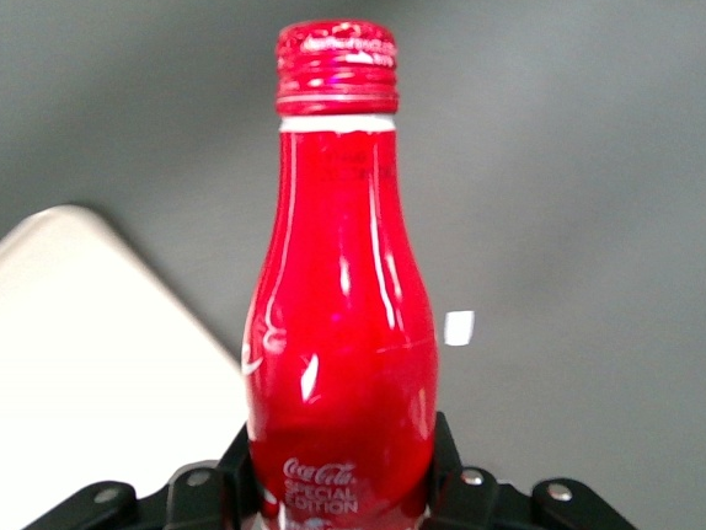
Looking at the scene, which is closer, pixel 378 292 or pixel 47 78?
pixel 378 292

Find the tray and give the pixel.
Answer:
(81, 384)

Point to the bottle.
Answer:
(340, 333)

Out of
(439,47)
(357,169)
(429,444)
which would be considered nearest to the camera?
(357,169)

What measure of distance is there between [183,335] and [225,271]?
2.54 inches

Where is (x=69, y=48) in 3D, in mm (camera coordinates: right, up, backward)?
(-208, 159, -356)

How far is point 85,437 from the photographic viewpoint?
0.411 meters

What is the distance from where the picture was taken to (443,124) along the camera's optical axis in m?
0.363

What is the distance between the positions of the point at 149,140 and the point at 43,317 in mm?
170

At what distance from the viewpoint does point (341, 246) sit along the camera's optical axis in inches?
3.68

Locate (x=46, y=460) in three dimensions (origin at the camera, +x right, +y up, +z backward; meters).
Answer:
(-0.267, -0.170, -0.416)

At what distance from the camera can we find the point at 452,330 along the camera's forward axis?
391 millimetres

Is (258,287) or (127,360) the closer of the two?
(258,287)

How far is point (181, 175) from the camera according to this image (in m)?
0.372

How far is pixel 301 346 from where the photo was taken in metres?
0.094

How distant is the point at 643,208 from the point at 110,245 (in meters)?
0.428

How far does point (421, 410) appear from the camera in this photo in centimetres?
10.5

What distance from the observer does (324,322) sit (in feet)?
0.307

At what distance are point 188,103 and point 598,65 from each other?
1.024 feet
